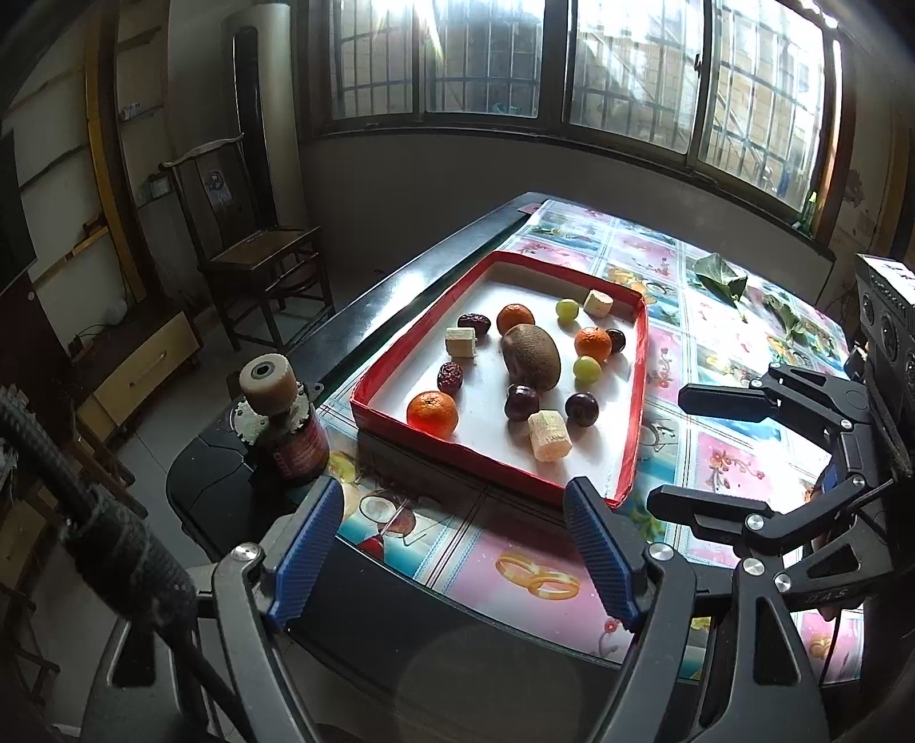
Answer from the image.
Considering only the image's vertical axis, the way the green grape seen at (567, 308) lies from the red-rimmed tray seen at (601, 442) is up.
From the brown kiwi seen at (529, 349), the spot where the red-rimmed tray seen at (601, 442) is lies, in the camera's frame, 0.055 metres to the right, 0.072 metres down and 0.018 metres back.
